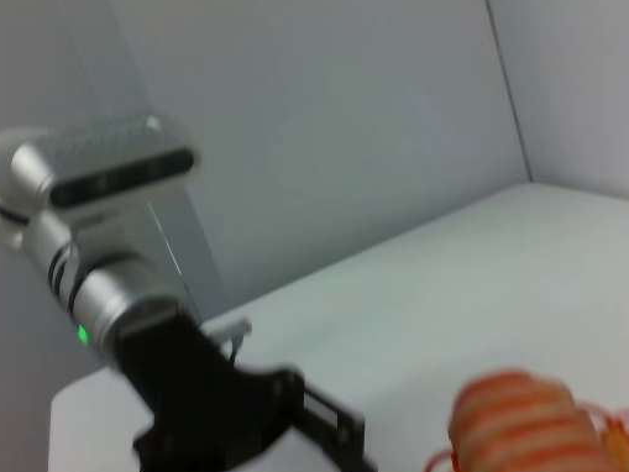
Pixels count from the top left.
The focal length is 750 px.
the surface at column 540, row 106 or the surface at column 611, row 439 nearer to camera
the surface at column 611, row 439
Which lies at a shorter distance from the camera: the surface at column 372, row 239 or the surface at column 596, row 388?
the surface at column 596, row 388
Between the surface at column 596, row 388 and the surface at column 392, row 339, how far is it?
19.0 cm
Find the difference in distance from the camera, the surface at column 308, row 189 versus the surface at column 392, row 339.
21.9 cm
